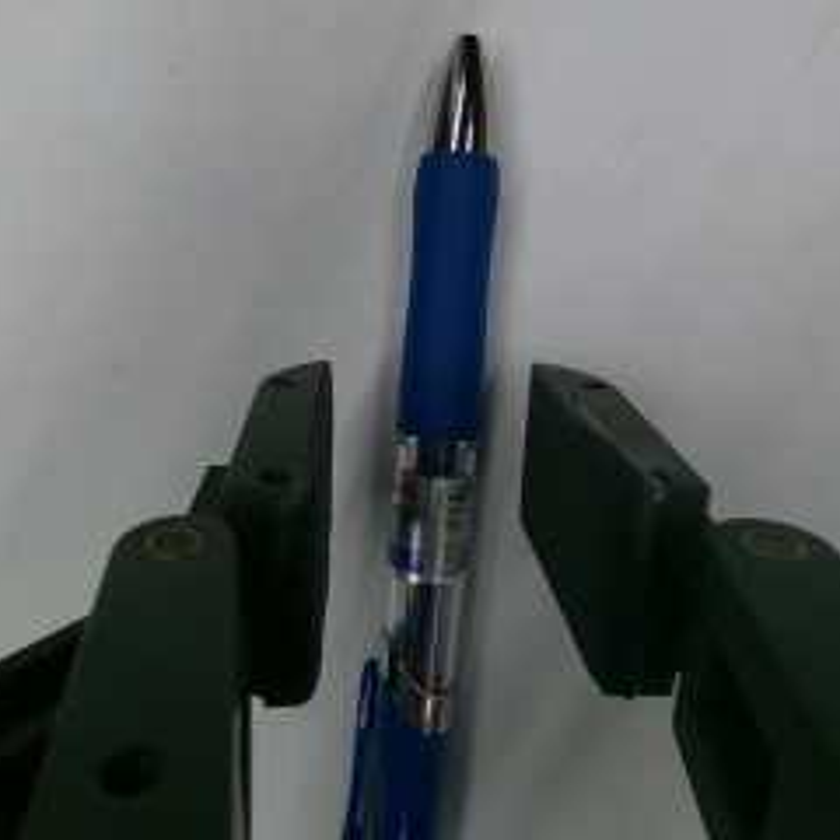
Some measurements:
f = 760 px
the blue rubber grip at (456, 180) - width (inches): 0.4
